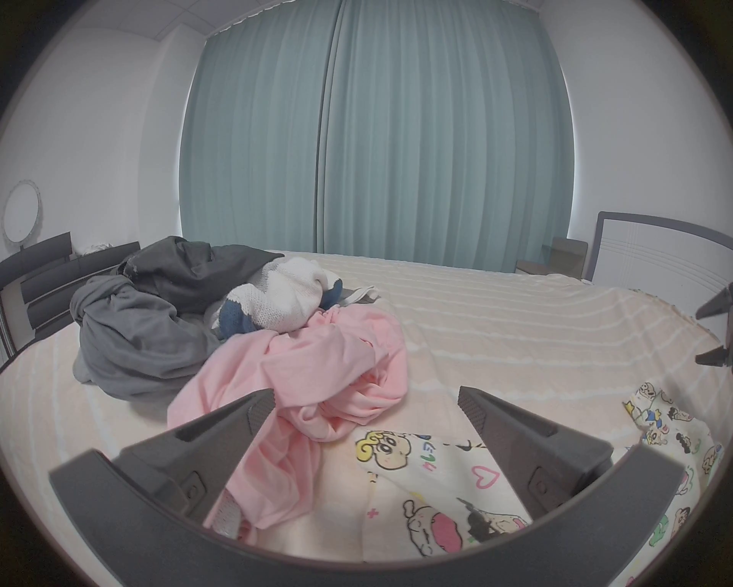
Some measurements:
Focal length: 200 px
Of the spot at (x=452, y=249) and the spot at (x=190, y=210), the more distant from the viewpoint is the spot at (x=190, y=210).
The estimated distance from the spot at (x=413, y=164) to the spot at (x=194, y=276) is 122.9 cm.
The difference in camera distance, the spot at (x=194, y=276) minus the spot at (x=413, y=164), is -85.6 cm.
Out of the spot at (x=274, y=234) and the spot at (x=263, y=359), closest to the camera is the spot at (x=263, y=359).
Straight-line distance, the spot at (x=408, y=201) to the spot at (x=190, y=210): 196.6 cm.
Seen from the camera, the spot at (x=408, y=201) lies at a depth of 110.9 cm.
